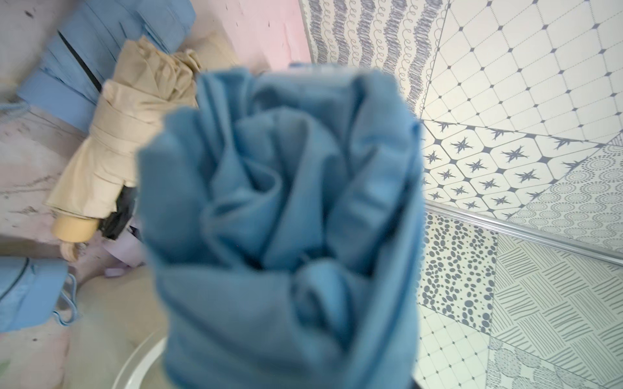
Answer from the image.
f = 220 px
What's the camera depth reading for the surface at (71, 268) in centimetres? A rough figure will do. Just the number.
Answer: 22
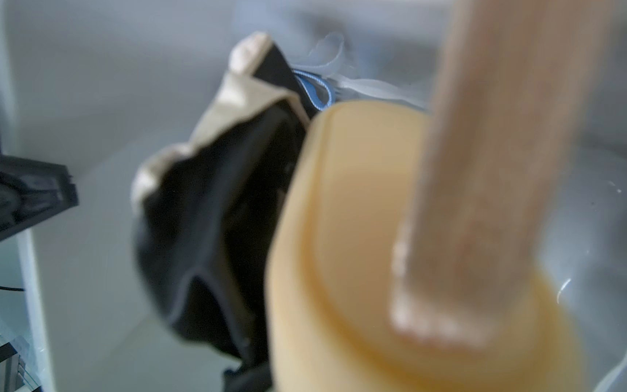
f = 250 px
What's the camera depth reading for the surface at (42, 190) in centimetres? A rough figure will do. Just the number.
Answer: 10
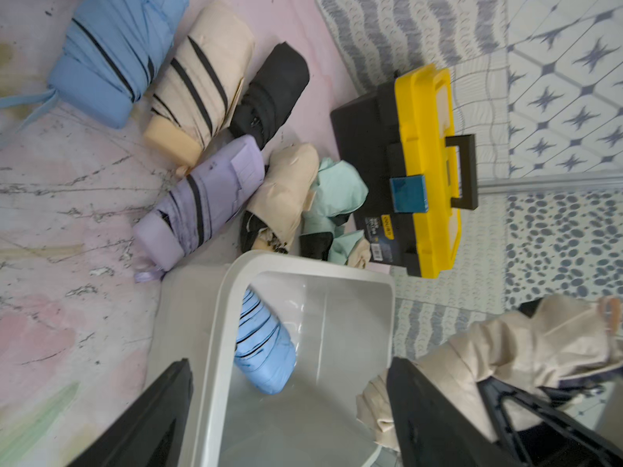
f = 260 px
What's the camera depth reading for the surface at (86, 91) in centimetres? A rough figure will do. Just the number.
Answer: 19
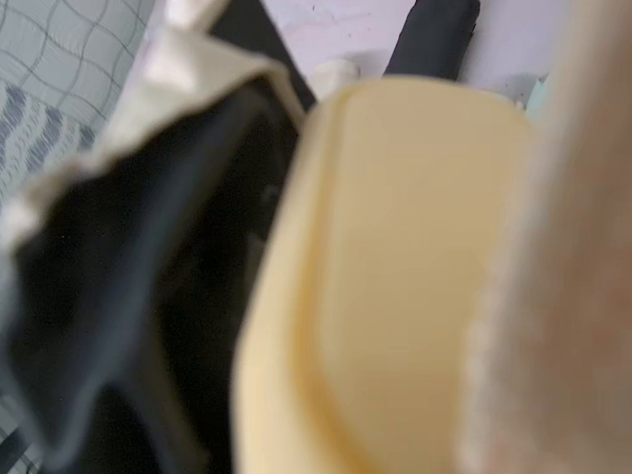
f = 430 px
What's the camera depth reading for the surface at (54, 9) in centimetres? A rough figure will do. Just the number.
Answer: 65
